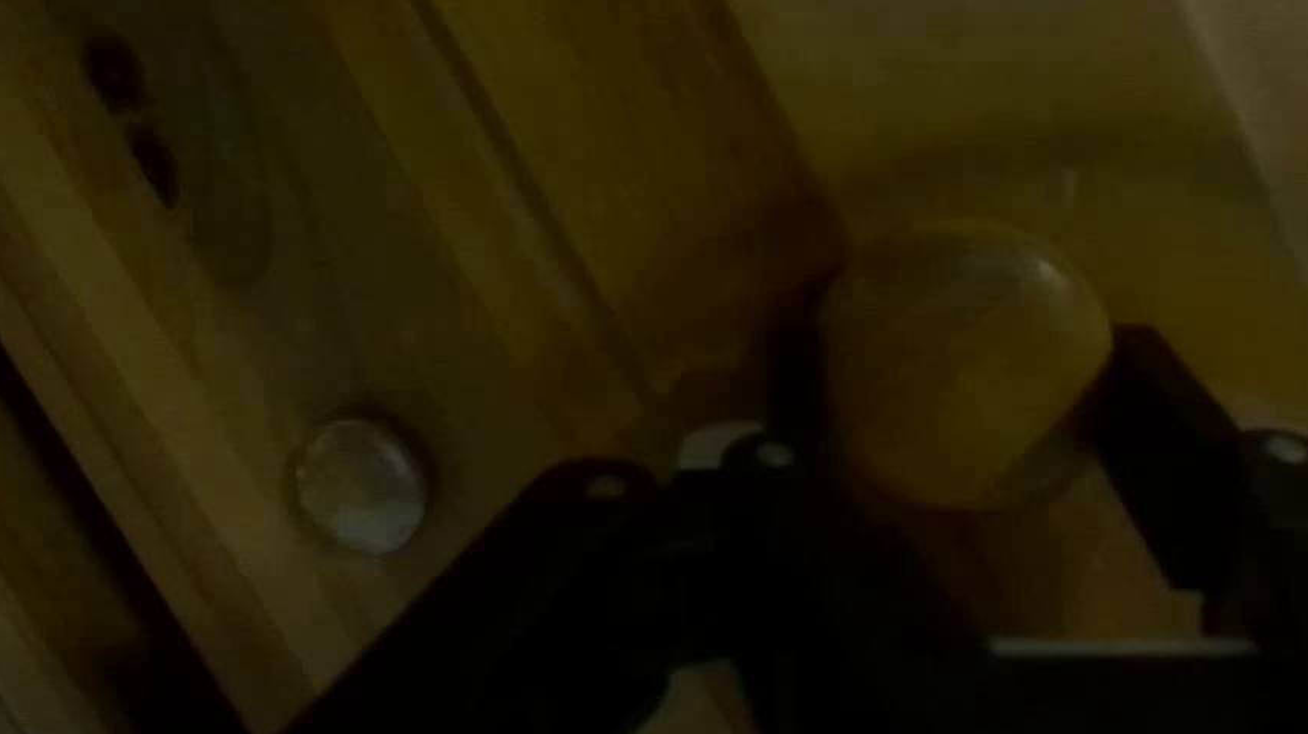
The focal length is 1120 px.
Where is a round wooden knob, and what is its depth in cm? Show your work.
Position in the image: (962, 324)
Edge pixels: (951, 223), (986, 506)
Size in the image = √((986 − 951)² + (506 − 223)²) = 285 px
Actual size ≈ 4.2 cm
Distance from the camera = focal length × actual size ÷ size in the image = 1120 × 4.2 ÷ 285 = 16.5 cm
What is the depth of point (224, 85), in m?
0.339
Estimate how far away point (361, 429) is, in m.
0.343
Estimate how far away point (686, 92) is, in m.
0.186
